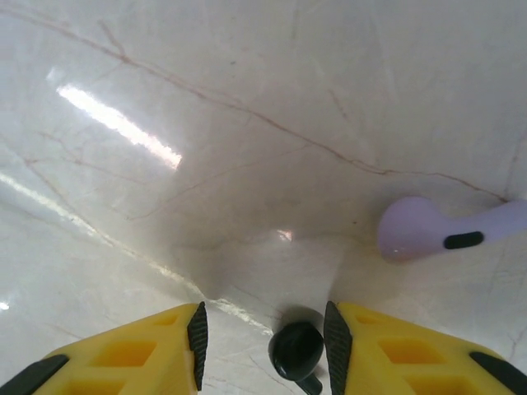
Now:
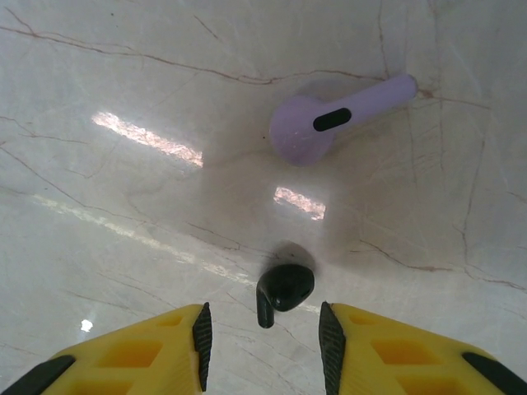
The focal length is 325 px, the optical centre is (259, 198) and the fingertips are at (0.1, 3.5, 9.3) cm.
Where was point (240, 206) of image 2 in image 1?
[301, 279]
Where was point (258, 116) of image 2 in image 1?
[357, 201]
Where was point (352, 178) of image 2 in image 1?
[429, 277]
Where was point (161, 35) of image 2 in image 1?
[283, 99]
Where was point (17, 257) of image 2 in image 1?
[2, 282]
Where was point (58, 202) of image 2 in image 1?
[81, 235]
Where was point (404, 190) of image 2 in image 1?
[475, 296]
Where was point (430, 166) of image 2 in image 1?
[509, 281]
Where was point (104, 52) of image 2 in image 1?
[206, 98]
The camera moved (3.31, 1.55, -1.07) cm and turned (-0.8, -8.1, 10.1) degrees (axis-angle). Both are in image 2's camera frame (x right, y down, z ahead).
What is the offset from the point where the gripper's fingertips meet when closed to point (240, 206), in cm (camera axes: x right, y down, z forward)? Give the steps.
Same point in image 1: (301, 279)
Lens distortion: small
With the camera's turn undone = (301, 279) rotated by (0.8, 8.1, -10.1) degrees = (362, 264)
Disparity in x = 362 − 240 = 122 px
Pixels from centre = 362 − 259 = 103 px
Depth = (focal length × move right − pixels from centre × move ahead) ÷ disparity = (325 × 3.31 − 103 × (-1.07)) ÷ 122 = (1075.75 − (-110.21)) ÷ 122 = 1185.96 ÷ 122 = 9.7 cm
Right of the camera = (x − centre x) × depth ÷ focal length = (240 − 259) × 9.7 ÷ 325 = -0.6 cm
Down from the camera = (y − centre y) × depth ÷ focal length = (206 − 198) × 9.7 ÷ 325 = 0.2 cm
From the fingertips = (right, down, depth) − fingertips = (-0.6, 0.2, 9.7) − (0.1, 3.5, 9.3) = (-0.7, -3.3, 0.4) cm
Between the fingers? no
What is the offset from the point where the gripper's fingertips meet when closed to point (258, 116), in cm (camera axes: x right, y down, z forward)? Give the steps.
Same point in image 1: (357, 201)
Lens distortion: small
With the camera's turn undone = (357, 201) rotated by (0.8, 8.1, -10.1) degrees = (408, 174)
Disparity in x = 408 − 258 = 150 px
Pixels from centre = 408 − 259 = 149 px
Depth = (focal length × move right − pixels from centre × move ahead) ÷ disparity = (325 × 3.31 − 149 × (-1.07)) ÷ 150 = (1075.75 − (-159.43)) ÷ 150 = 1235.18 ÷ 150 = 8.2 cm
Right of the camera = (x − centre x) × depth ÷ focal length = (258 − 259) × 8.2 ÷ 325 = 0.0 cm
Down from the camera = (y − centre y) × depth ÷ focal length = (116 − 198) × 8.2 ÷ 325 = -2.1 cm
From the fingertips = (right, down, depth) − fingertips = (0.0, -2.1, 8.2) − (0.1, 3.5, 9.3) = (-0.1, -5.6, -1.1) cm
Between the fingers? no
